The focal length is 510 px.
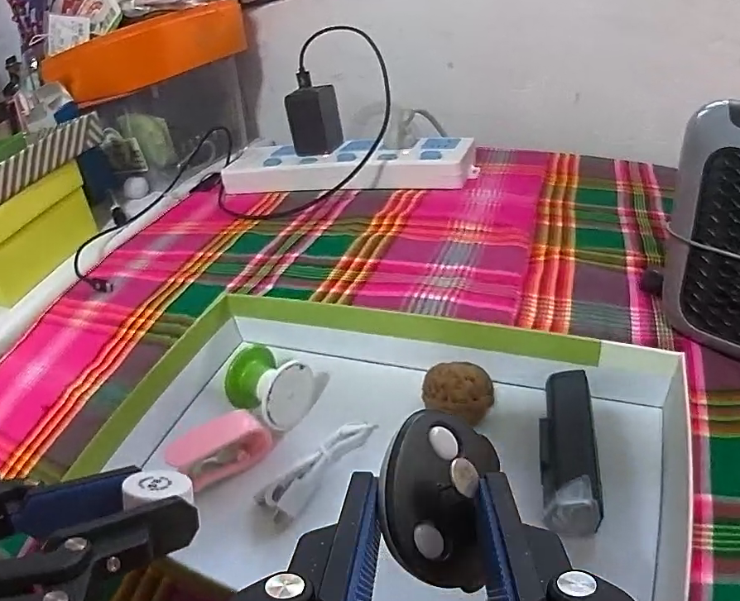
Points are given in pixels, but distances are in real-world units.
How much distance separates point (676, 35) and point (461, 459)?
494 millimetres

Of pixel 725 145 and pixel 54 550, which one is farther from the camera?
pixel 725 145

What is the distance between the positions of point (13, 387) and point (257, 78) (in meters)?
0.512

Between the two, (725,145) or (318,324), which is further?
(318,324)

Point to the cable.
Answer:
(314, 462)

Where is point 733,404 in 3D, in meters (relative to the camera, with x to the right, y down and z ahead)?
(0.175, 0.046, 0.197)

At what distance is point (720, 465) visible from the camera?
0.174 m

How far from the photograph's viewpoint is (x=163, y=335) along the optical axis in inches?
12.67

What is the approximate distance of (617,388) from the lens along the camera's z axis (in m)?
0.205

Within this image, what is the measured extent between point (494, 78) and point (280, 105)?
0.298 metres

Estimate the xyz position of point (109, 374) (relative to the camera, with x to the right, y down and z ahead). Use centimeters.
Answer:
(-17.1, 4.4, 30.0)

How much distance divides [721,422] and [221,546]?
0.759 ft

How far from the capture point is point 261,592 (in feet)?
0.239

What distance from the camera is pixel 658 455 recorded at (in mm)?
183

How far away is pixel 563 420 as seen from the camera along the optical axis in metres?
0.180

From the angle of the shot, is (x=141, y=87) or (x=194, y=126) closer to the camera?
(x=141, y=87)

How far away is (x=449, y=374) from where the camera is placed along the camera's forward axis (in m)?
0.208

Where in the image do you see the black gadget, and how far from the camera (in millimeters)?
[438,510], 112 millimeters

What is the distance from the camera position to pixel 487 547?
9.0cm
